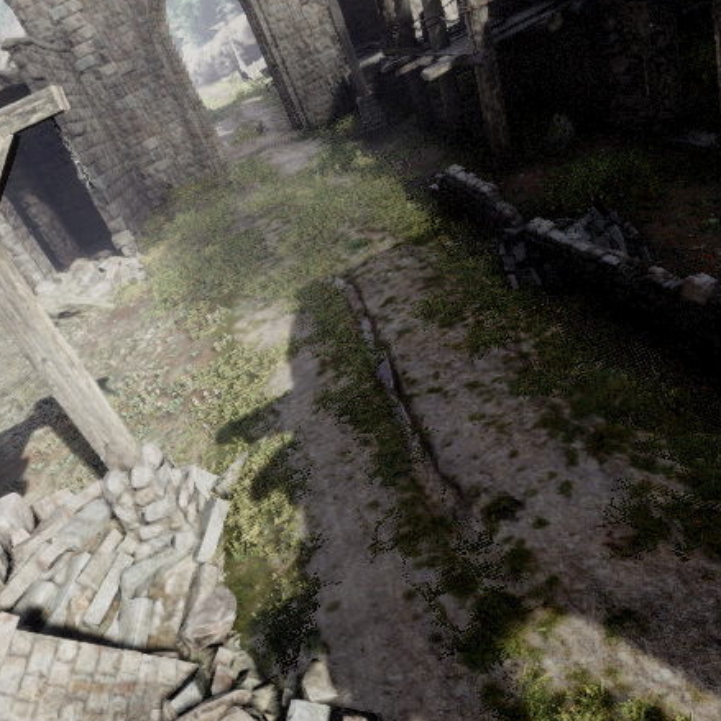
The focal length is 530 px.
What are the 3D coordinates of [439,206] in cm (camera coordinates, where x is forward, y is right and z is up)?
(1080, 159, 323)

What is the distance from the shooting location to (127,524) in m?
5.59

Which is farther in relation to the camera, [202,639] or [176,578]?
[176,578]

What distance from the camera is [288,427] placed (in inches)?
270

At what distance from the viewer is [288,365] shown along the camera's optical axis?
7.98m

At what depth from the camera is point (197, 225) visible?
15.3 m

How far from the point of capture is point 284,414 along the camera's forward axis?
7.09m

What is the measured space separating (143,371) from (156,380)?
590 mm

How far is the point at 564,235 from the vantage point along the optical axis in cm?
714

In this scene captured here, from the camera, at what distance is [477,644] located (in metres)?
4.23

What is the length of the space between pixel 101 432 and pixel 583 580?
4.48m

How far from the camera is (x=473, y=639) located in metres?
4.30

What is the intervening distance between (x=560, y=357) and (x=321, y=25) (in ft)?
59.0

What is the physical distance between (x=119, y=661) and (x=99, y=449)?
1911 millimetres

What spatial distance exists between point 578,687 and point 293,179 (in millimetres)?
14327

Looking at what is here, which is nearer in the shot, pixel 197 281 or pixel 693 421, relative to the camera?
pixel 693 421

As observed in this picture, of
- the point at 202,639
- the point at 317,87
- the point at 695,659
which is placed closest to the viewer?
the point at 695,659

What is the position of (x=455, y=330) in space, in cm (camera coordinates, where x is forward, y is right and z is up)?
(725, 125, 44)

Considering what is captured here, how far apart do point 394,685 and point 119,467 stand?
10.8ft

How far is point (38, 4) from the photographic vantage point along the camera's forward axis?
15.7 meters

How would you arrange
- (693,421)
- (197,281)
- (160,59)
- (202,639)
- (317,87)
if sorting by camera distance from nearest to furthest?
(202,639)
(693,421)
(197,281)
(160,59)
(317,87)

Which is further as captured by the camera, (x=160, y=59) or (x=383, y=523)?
(x=160, y=59)

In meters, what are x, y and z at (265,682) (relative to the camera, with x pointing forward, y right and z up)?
(4.56, -0.81, -2.61)
